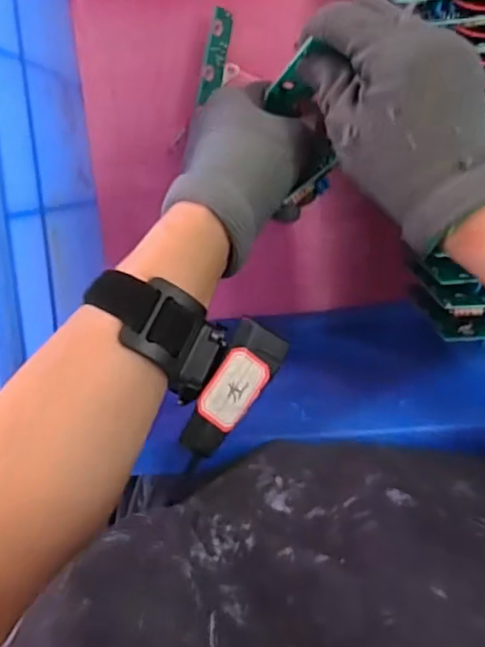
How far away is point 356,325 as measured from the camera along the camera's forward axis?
0.507 metres

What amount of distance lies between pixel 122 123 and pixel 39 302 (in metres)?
0.197

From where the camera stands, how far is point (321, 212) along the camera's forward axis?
0.487m

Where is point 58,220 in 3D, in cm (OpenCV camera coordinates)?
(-12.1, -6.7, 39.3)

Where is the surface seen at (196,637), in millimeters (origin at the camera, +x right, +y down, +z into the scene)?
(-14, 84, 187)

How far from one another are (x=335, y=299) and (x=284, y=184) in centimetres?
17.5

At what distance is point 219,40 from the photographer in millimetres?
455

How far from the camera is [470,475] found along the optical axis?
0.295 meters

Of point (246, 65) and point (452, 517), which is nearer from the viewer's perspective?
point (452, 517)

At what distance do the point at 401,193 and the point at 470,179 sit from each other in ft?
0.098

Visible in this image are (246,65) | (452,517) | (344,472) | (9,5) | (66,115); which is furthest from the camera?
(246,65)

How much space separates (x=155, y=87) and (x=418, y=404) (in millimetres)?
307

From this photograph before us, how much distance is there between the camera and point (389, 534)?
22.3 cm

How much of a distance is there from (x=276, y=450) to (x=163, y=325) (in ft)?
0.256

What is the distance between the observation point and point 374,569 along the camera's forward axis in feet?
0.665

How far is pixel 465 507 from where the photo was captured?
0.266 meters

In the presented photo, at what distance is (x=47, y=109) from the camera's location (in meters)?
0.381

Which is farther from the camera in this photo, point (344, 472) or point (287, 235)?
point (287, 235)

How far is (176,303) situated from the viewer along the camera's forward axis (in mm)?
290

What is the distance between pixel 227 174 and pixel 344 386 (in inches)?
6.19

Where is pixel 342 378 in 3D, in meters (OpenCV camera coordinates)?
(0.060, 0.031, 0.404)

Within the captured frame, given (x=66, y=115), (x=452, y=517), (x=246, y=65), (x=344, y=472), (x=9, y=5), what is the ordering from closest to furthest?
(x=452, y=517) → (x=344, y=472) → (x=9, y=5) → (x=66, y=115) → (x=246, y=65)

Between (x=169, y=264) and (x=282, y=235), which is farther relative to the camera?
(x=282, y=235)
